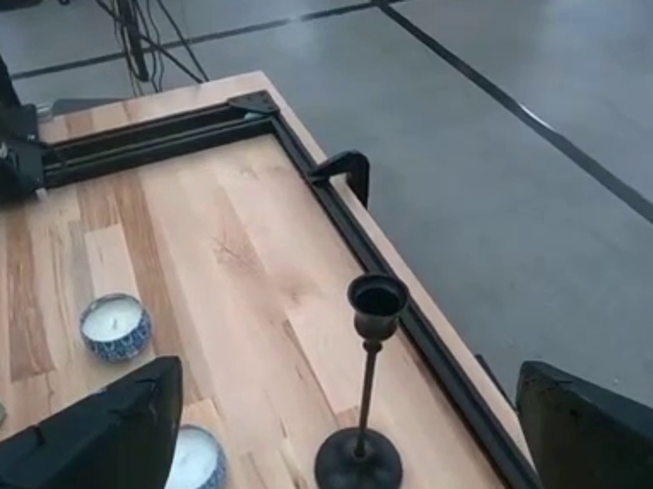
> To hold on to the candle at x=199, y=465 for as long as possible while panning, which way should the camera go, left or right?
Left.
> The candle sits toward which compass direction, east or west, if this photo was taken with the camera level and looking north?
West.
